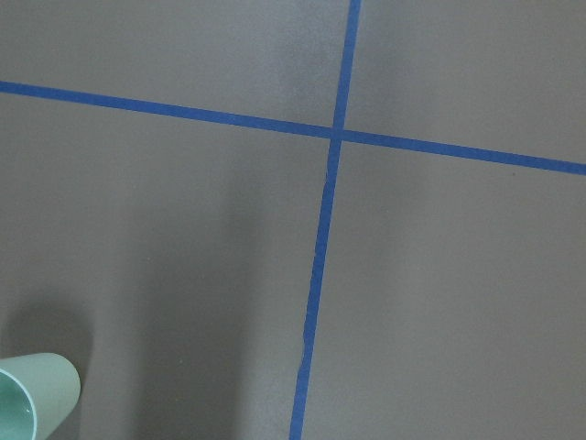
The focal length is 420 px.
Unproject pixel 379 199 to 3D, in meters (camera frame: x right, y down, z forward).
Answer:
(0.076, -0.017, 0.372)

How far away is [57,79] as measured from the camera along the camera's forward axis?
37.7 centimetres

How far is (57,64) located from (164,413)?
1.050 feet

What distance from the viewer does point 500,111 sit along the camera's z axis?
0.380m

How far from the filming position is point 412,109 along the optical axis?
1.243 ft

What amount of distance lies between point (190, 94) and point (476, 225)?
278 millimetres

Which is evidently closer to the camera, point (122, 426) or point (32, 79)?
point (122, 426)

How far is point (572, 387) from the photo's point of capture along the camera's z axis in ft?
1.182

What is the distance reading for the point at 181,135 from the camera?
1.227 ft

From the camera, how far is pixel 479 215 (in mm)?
372

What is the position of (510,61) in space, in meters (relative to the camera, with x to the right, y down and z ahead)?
(0.198, -0.143, 0.384)

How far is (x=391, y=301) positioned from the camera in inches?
14.35

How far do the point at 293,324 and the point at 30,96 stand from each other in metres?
0.308

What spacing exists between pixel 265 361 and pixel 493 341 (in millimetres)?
196

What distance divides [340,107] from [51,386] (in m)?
0.318

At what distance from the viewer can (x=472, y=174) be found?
37.5cm

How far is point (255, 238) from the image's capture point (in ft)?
1.204

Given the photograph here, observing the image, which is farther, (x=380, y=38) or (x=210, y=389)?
(x=380, y=38)

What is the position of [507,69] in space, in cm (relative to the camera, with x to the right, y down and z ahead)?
(19.5, -13.6, 38.3)

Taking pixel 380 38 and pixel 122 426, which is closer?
pixel 122 426

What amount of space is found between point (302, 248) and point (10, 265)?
252mm
